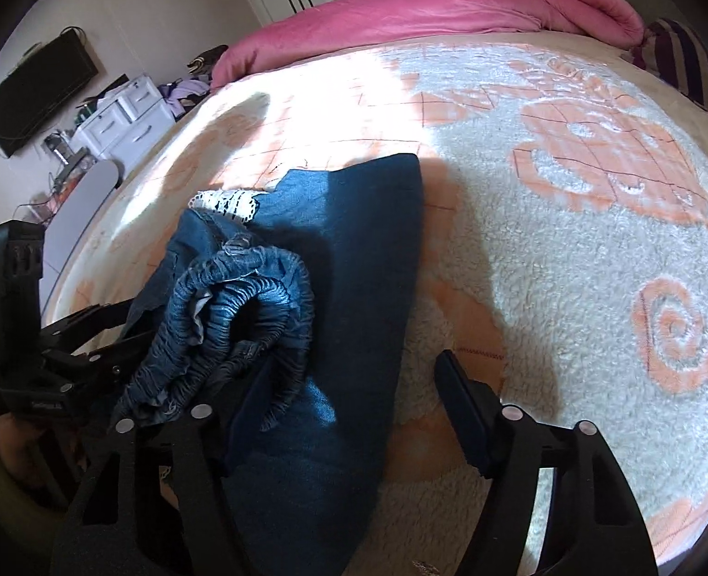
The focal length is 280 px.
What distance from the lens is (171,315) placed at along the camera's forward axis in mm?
100

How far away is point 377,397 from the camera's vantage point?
0.348ft

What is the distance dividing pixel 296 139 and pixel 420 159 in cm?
15.2

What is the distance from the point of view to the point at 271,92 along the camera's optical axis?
43.7 centimetres

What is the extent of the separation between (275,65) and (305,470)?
3.137 ft

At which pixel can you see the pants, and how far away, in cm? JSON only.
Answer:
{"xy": [364, 250], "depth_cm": 13.6}

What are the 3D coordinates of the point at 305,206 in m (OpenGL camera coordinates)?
(-0.029, 0.049, -0.165)

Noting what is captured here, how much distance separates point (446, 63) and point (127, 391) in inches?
19.51

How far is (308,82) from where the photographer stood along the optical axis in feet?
1.329

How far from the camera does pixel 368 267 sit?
132mm

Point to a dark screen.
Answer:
(41, 85)

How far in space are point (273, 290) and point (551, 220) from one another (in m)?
0.151

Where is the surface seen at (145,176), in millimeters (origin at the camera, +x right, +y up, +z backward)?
(-439, 233, -442)

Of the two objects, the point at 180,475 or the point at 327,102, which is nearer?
the point at 180,475

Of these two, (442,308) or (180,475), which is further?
(442,308)

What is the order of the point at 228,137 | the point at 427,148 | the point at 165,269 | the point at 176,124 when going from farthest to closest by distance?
the point at 176,124
the point at 228,137
the point at 427,148
the point at 165,269

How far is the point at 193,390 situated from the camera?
0.336 ft

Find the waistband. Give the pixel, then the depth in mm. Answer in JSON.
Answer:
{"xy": [244, 307], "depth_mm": 112}

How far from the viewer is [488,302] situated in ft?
0.393

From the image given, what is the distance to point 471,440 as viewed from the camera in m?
0.070
